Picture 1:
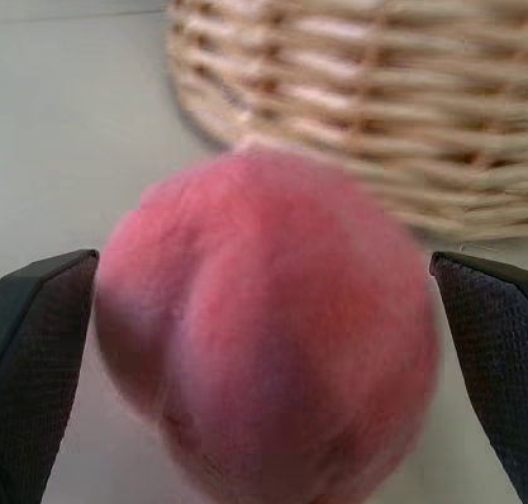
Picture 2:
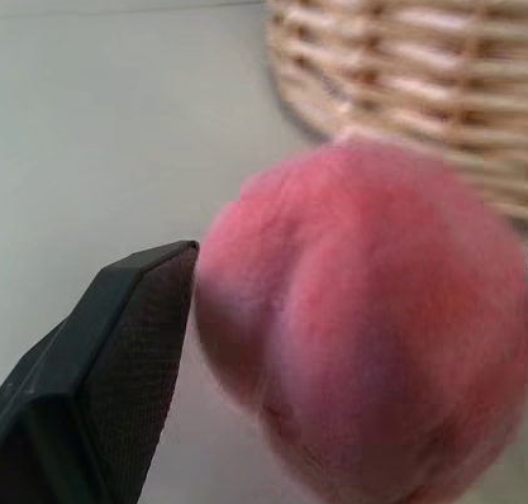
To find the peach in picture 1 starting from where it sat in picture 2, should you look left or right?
left
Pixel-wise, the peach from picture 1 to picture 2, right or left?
right
